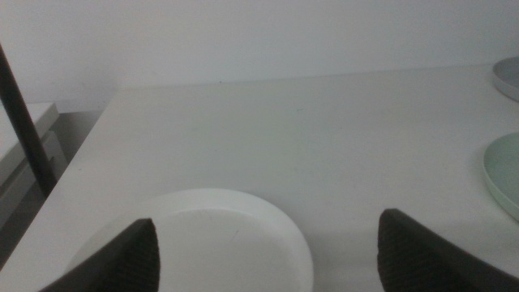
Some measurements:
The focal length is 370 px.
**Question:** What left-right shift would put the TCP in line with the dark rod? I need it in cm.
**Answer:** 24.9 to the left

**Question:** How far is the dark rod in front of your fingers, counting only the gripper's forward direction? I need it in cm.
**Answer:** 26.2

